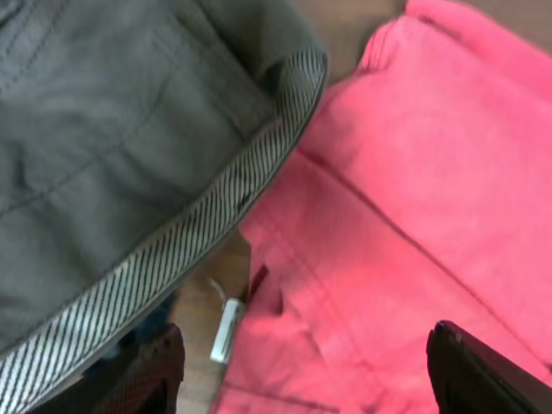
1. Estimate how far from the lens the spot at (x=395, y=109) is. Answer in centimetres. Roughly is fine.
Around 25 cm.
2. Depth reading at the spot at (x=76, y=355) in centimetres? Roughly is fine.
Around 12 cm.
3. What is the depth value of the spot at (x=539, y=54) in centimetres? Roughly is fine.
Around 25 cm.
